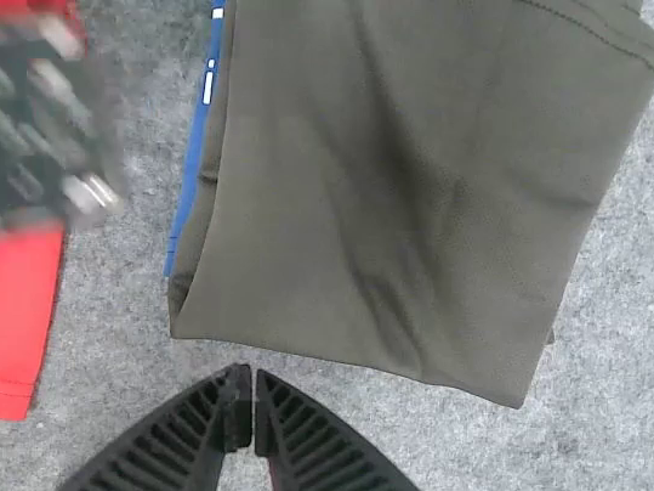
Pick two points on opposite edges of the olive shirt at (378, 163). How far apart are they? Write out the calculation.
Real size ≈ 14.3 cm
Opposite edges: (207, 128), (597, 208)
Size in pixels = √((597 - 207)² + (208 - 128)²) = 398 px
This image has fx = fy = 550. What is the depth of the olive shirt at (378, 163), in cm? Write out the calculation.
Distance = focal length × real size / size in pixels = 550 × 14.3 / 398 = 19.8 cm
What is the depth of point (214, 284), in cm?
19.9
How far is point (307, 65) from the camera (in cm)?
20.1
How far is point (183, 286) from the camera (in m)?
0.205
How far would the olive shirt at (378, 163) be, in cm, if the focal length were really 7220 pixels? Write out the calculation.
Distance = focal length × real size / size in pixels = 7220 × 14.3 / 398 = 259.4 cm
